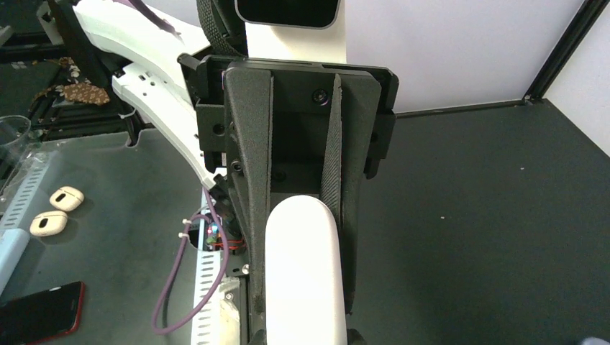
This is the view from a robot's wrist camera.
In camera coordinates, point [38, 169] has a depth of 26.0 inches.
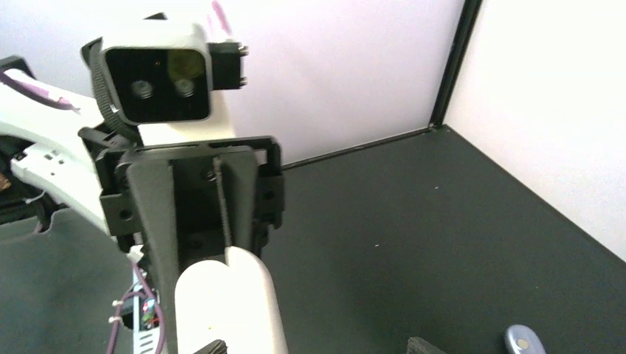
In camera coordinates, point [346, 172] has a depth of 30.6 inches.
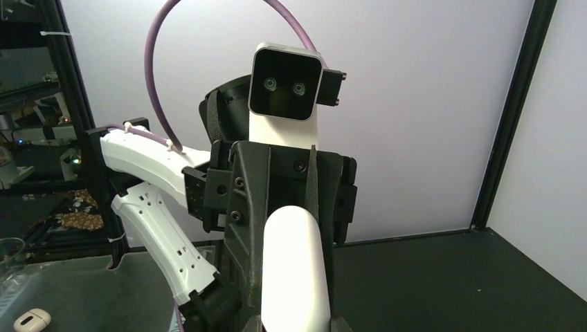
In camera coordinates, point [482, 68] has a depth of 28.1 inches.
